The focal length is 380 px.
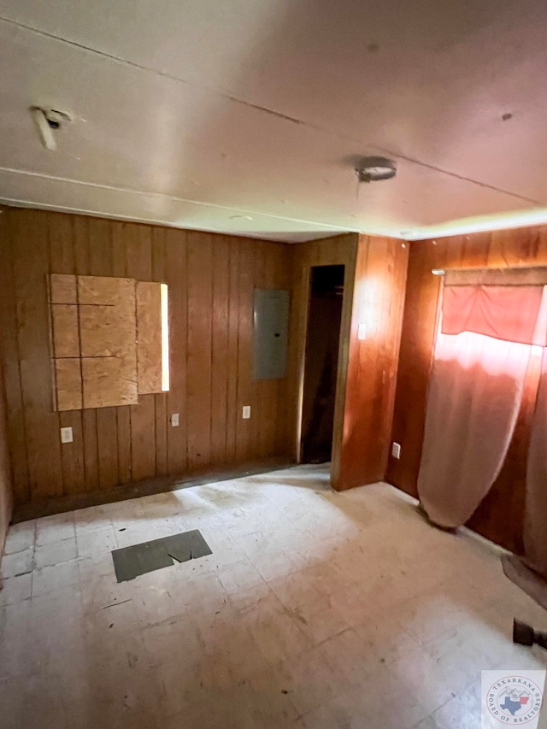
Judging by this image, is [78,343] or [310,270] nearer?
[78,343]

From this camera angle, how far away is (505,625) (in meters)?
1.97

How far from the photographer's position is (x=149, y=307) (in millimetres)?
3066

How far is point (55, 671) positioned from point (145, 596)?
486mm

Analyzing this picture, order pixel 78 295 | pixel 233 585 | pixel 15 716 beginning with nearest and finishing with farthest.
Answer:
pixel 15 716
pixel 233 585
pixel 78 295

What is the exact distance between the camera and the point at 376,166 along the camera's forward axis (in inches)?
55.3

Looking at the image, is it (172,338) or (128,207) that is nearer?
(128,207)

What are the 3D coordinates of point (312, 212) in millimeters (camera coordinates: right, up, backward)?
(232, 909, -2287)

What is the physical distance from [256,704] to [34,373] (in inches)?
95.3

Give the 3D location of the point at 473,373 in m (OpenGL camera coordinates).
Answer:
(1.36, -0.06, -2.62)

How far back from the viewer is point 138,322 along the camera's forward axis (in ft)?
9.96

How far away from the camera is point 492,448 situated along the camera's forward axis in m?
2.48

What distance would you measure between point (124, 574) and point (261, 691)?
1.02 m

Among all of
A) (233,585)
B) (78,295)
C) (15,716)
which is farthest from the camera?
(78,295)

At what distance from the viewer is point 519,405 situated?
2381mm

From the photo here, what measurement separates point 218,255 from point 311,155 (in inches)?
80.9

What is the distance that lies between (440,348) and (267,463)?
1.92 meters

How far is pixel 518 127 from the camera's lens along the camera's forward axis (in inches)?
42.8

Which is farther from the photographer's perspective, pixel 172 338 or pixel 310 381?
pixel 310 381

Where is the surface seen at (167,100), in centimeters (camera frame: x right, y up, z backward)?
(-29, 71, -104)

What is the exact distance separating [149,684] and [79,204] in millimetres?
2583

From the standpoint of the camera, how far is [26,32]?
789 mm

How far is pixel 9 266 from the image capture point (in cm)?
258
